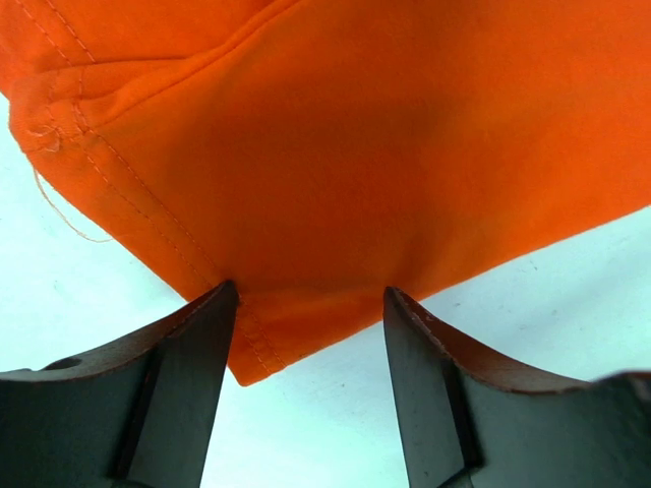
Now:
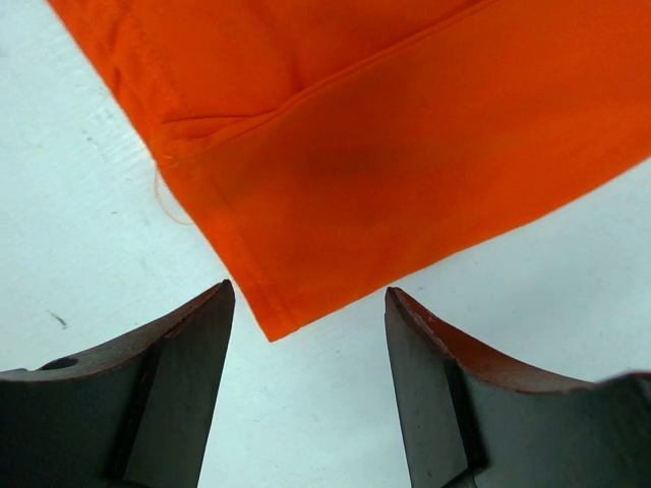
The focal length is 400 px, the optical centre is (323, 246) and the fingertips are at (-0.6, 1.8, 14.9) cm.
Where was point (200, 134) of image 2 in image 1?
[98, 92]
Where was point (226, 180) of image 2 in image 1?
[151, 167]
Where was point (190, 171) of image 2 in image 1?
[87, 156]
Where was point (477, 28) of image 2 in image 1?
out of view
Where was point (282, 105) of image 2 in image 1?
[233, 35]
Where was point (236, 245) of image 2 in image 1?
[185, 258]
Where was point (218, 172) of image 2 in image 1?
[134, 155]
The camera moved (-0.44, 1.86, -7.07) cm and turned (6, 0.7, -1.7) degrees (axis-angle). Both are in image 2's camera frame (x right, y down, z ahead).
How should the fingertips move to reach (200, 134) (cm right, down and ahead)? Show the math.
In image 1: (98, 92)
Lens distortion: small
With the camera's turn undone = (98, 92) rotated by (-6, -0.7, 1.7) degrees = (103, 131)
Disparity in x = 103 − 200 = -97 px
Pixels from centre = 103 − 323 = -220 px
Depth = (focal length × move right − pixels from centre × move ahead) / disparity = (400 × (-0.44) − (-220) × (-7.07)) / (-97) = (-176 − 1555.4) / (-97) = -1731.4 / (-97) = 17.8 cm
Right of the camera = (x − centre x) × depth / focal length = (200 − 323) × 17.8 / 400 = -5.5 cm
Down from the camera = (y − centre y) × depth / focal length = (134 − 246) × 17.8 / 400 = -5.0 cm
From the fingertips = (right, down, depth) − fingertips = (-5.5, -5.0, 17.8) − (-0.6, 1.8, 14.9) = (-4.9, -6.8, 2.9) cm
Would closing now pinch that exact spot? no
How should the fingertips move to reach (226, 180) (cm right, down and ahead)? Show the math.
In image 1: (151, 167)
Lens distortion: small
With the camera's turn undone = (151, 167) rotated by (-6, -0.7, 1.7) degrees = (150, 204)
Disparity in x = 150 − 226 = -76 px
Pixels from centre = 150 − 323 = -173 px
Depth = (focal length × move right − pixels from centre × move ahead) / disparity = (400 × (-0.44) − (-173) × (-7.07)) / (-76) = (-176 − 1223.11) / (-76) = -1399.11 / (-76) = 18.4 cm
Right of the camera = (x − centre x) × depth / focal length = (226 − 323) × 18.4 / 400 = -4.5 cm
Down from the camera = (y − centre y) × depth / focal length = (180 − 246) × 18.4 / 400 = -3.0 cm
From the fingertips = (right, down, depth) − fingertips = (-4.5, -3.0, 18.4) − (-0.6, 1.8, 14.9) = (-3.9, -4.8, 3.5) cm
Would closing now pinch that exact spot? no
